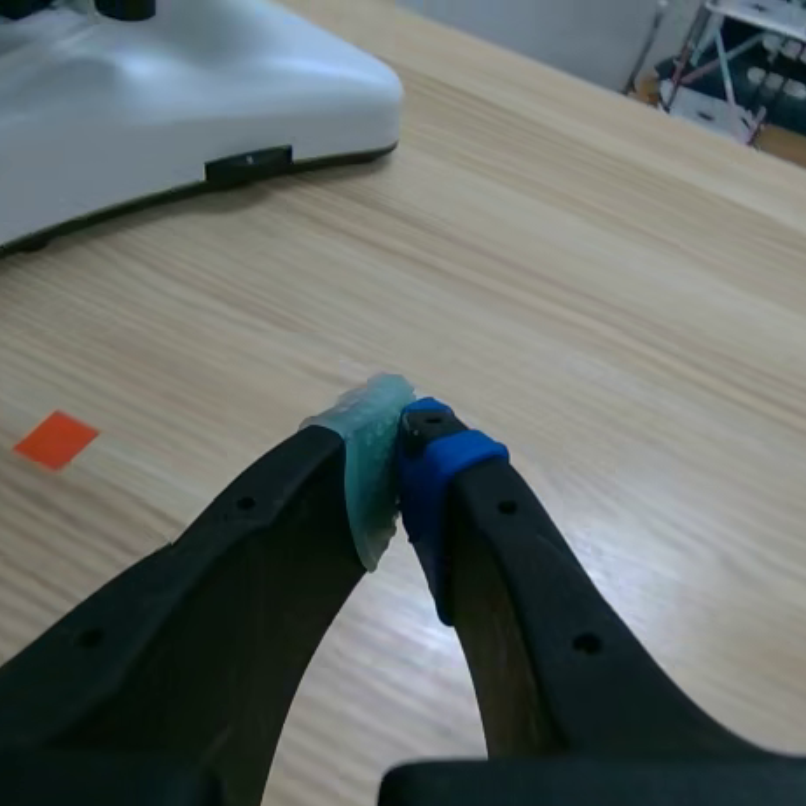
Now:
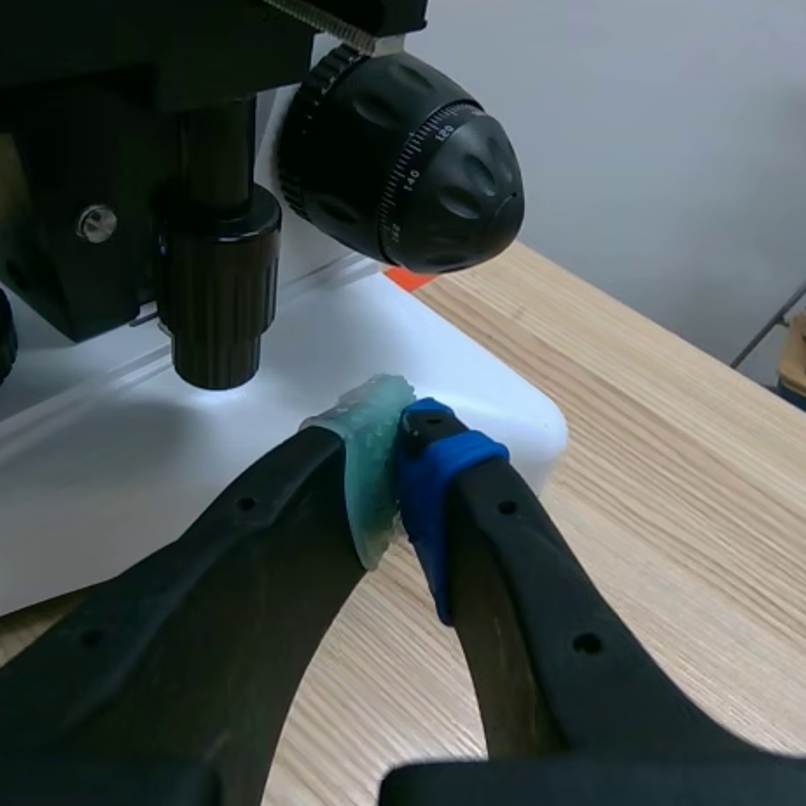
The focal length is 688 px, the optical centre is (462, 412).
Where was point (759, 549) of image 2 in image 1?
[569, 173]
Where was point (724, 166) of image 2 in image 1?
out of view
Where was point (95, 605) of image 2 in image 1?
on the gripper
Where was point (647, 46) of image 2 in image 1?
out of view
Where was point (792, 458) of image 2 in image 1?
[595, 117]
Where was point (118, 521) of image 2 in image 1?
[87, 150]
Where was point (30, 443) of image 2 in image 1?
[11, 82]
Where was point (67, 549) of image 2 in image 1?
[56, 173]
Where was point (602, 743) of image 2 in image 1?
on the gripper
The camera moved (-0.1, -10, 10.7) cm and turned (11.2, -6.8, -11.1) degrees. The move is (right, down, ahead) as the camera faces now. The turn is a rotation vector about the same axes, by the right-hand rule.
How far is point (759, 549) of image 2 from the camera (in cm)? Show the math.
Same point in image 1: (569, 173)
Lens distortion: small
Corrected for the turn = (569, 173) rotated by (-11.2, 6.8, 11.1) degrees = (679, 343)
Shift in y = 343 - 549 = -206 px
Pixels from centre = 343 - 412 = -69 px
Depth = (focal length * move down - pixels from centre * move ahead) / shift = (688 * (-10) - (-69) * 10.7) / (-206) = (-6880 - (-738.3)) / (-206) = -6141.7 / (-206) = 29.8 cm
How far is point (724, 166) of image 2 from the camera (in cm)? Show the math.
Same point in image 1: out of view, so can't triangulate
Depth ~ 110.2 cm
